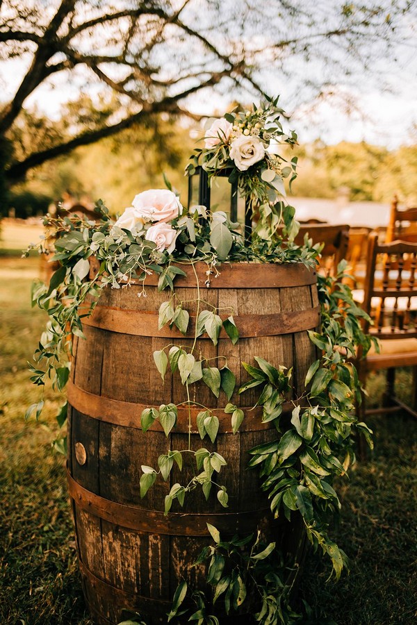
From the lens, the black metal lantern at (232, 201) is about 1.7 m away.
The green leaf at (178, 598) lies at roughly 1.4 m from the camera.
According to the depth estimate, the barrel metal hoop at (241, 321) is 1.3 m from the camera.
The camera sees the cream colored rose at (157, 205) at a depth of 1.4 m.
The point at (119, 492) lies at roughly 1.4 m from the camera.
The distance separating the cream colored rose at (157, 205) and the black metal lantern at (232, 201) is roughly 0.4 m.
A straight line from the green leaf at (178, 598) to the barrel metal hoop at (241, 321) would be 0.6 m long.
